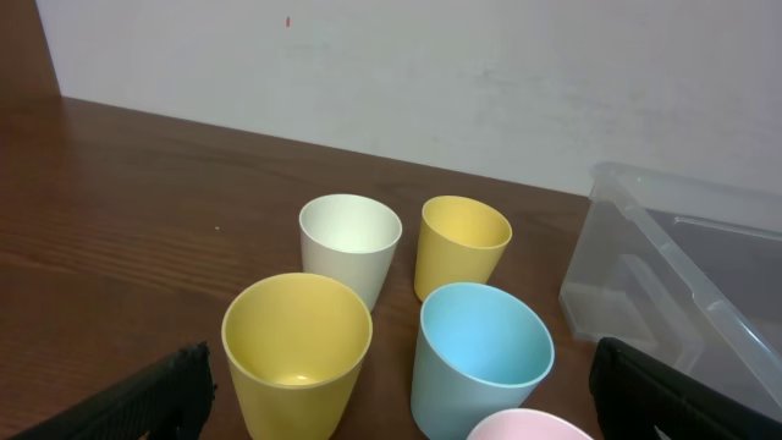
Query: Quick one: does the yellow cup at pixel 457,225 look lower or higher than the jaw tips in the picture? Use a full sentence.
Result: In the picture, the yellow cup at pixel 457,225 appears higher than the jaw tips.
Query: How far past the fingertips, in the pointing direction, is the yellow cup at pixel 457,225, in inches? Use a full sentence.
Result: Looking down the gripper's axis, the fingertips are behind the yellow cup at pixel 457,225 by 9.9 inches.
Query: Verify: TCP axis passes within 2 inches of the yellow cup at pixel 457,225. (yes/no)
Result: no
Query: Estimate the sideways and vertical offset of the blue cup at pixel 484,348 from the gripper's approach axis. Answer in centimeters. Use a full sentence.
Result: It's 6.3 centimeters right and 12.6 centimeters down in the gripper's frame.
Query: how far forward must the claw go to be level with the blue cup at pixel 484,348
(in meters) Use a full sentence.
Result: The fingertips would come level with the blue cup at pixel 484,348 after a forward move of 0.135 meters.
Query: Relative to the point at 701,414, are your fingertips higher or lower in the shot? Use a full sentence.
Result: The fingertips are higher in the shot.
